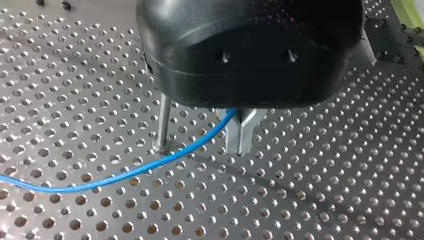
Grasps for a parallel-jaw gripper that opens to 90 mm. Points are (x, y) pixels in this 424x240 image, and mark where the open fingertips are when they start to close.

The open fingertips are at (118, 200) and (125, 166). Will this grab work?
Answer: Yes

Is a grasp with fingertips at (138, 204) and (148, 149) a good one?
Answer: Yes

